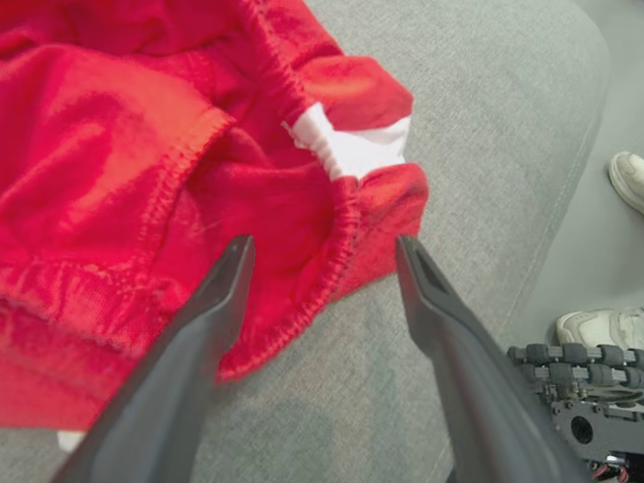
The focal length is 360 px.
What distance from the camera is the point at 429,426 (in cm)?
13.9

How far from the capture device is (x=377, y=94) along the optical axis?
0.464 feet

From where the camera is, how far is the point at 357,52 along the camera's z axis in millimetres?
205

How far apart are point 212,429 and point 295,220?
0.075m

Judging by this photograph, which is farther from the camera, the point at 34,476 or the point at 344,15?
the point at 344,15

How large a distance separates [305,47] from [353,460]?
16.0 cm

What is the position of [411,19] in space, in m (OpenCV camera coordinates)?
(0.063, -0.156, 0.239)

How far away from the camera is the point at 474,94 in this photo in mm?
224

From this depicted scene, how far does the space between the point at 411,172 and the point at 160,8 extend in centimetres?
12.8

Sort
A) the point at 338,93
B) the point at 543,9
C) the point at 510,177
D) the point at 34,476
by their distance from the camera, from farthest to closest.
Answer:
the point at 543,9 > the point at 510,177 > the point at 338,93 > the point at 34,476

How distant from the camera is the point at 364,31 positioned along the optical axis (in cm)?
21.6

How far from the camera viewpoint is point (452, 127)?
204mm

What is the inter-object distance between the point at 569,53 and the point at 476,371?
34.2 cm

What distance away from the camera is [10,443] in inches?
3.77

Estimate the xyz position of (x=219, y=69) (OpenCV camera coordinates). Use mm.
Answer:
(-46, -77, 153)

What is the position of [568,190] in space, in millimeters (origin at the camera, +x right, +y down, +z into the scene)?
(158, -33, 224)

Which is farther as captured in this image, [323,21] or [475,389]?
[323,21]

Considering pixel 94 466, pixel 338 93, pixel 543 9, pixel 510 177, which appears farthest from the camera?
pixel 543 9

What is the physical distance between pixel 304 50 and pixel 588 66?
0.958 ft

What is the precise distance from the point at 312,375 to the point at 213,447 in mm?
40

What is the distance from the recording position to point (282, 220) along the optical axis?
0.130 meters

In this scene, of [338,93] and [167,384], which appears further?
[338,93]

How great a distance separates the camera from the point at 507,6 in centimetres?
29.7
